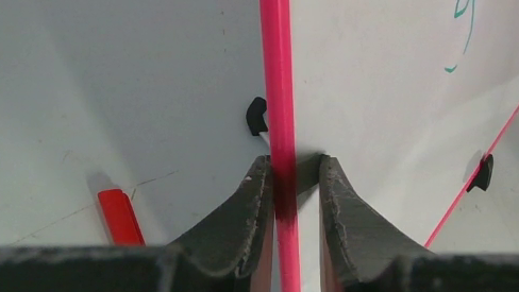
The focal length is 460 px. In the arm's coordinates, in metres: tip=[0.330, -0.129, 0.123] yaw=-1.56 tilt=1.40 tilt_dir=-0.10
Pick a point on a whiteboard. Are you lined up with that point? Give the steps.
Whiteboard: at (421, 19)
Going straight down, the gripper lands at: (168, 242)
Offset right in the image ≈ 0.038 m
Offset up in the image ≈ 0.060 m
Image right, in the arm's axes = (cos(yaw), sin(yaw)) = (cos(-1.56), sin(-1.56)) = (0.011, -1.000)
Image up, in the arm's axes = (-sin(yaw), cos(yaw)) = (1.000, 0.011)
Move = offset right * image right + offset up * image up = 0.038 * (0.011, -1.000) + 0.060 * (1.000, 0.011) = (0.060, -0.037) m
Target = tip + move = (0.330, -0.129) + (0.060, -0.037) = (0.390, -0.166) m
Distance to move = sqrt(0.060^2 + (-0.037)^2) = 0.070 m
Lined up (within 0.02 m)? 0.070 >= 0.02, so no
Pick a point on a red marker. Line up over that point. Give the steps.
Red marker: at (120, 219)
Going straight down, the gripper lands at: (168, 242)
Offset right in the image ≈ -0.028 m
Offset up in the image ≈ 0.006 m
Image right, in the arm's axes = (cos(yaw), sin(yaw)) = (cos(-1.56), sin(-1.56)) = (0.011, -1.000)
Image up, in the arm's axes = (-sin(yaw), cos(yaw)) = (1.000, 0.011)
Move = offset right * image right + offset up * image up = -0.028 * (0.011, -1.000) + 0.006 * (1.000, 0.011) = (0.006, 0.028) m
Target = tip + move = (0.330, -0.129) + (0.006, 0.028) = (0.336, -0.101) m
Distance to move = sqrt(0.006^2 + 0.028^2) = 0.029 m
Lined up to begin with (within 0.02 m)? 0.029 >= 0.02, so no
